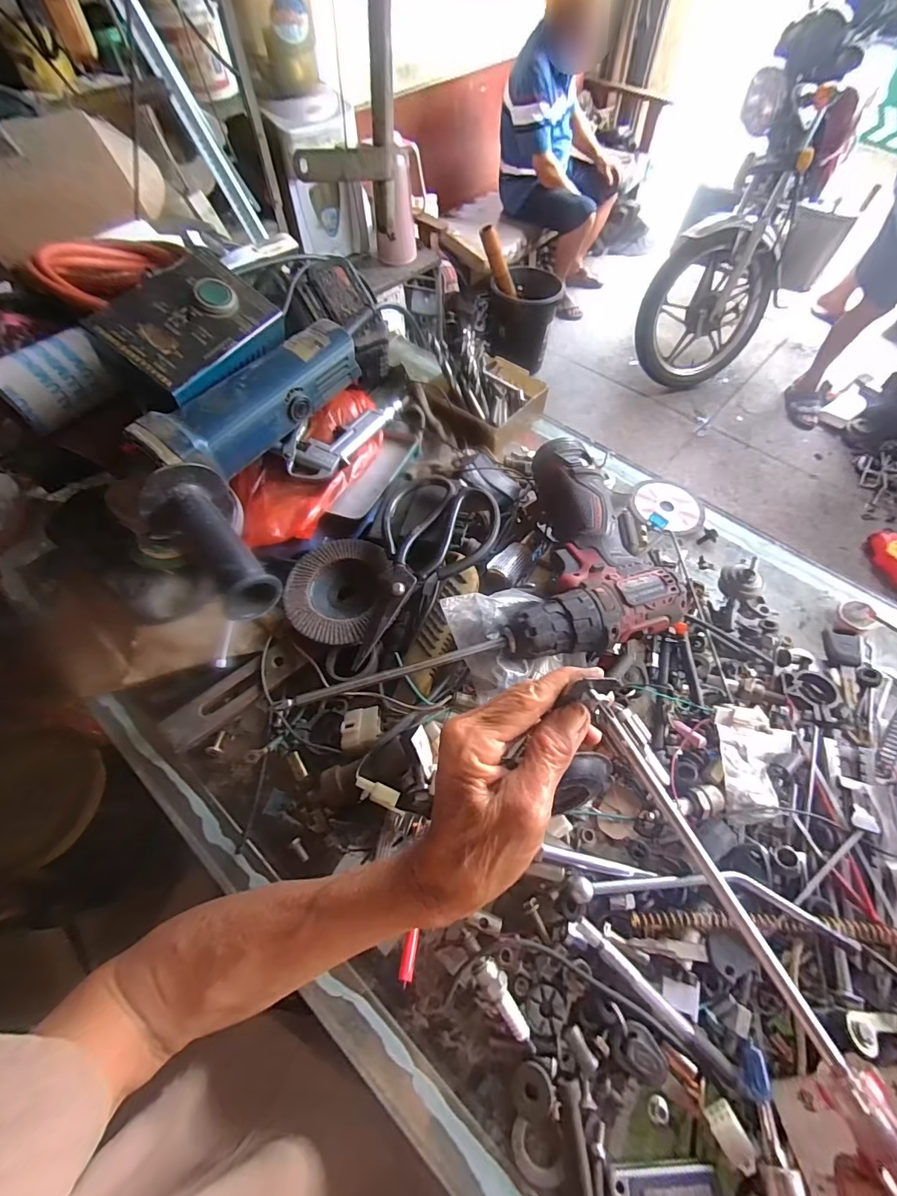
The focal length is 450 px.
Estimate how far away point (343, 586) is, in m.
0.364
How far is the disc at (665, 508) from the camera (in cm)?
46.8
